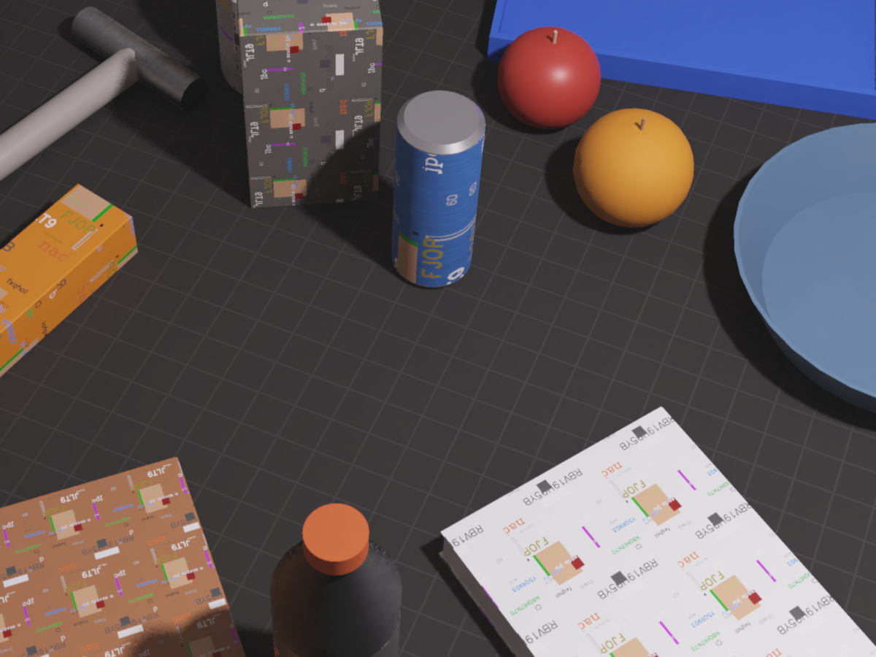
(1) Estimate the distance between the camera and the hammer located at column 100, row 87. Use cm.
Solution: 110.1
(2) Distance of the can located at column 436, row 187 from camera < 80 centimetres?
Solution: no
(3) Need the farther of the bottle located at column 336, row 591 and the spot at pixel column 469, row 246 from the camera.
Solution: spot at pixel column 469, row 246
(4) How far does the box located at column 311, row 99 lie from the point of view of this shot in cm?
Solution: 99.5
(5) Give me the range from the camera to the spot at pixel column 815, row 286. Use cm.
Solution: 104.8
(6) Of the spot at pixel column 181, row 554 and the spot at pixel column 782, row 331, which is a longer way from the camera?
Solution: spot at pixel column 782, row 331
